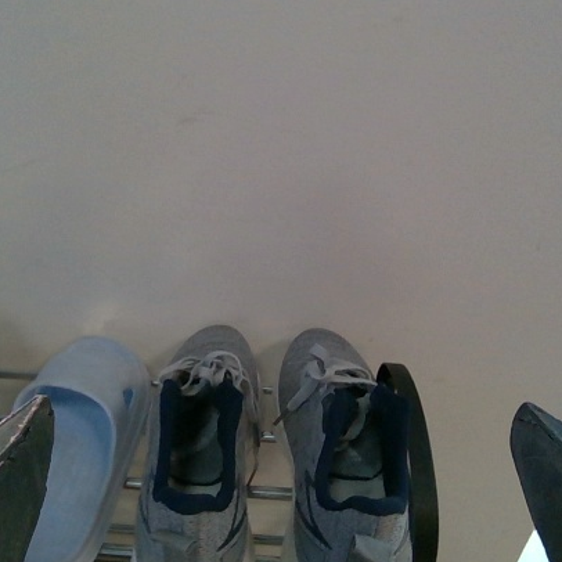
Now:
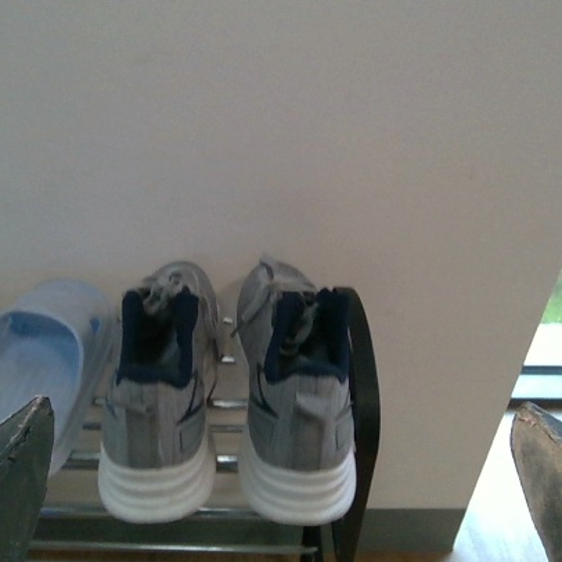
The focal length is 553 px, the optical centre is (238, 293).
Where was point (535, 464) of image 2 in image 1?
on the gripper
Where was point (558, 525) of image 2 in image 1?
on the gripper
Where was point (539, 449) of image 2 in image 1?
on the gripper
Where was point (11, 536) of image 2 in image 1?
on the gripper
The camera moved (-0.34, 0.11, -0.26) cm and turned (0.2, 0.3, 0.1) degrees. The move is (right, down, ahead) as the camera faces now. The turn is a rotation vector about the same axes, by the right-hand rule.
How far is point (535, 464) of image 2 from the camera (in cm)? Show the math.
Same point in image 1: it moves with the camera, so can't triangulate
Estimated depth ≈ 8.9 cm
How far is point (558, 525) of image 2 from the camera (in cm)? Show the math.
Same point in image 1: it moves with the camera, so can't triangulate
Estimated depth ≈ 8.4 cm
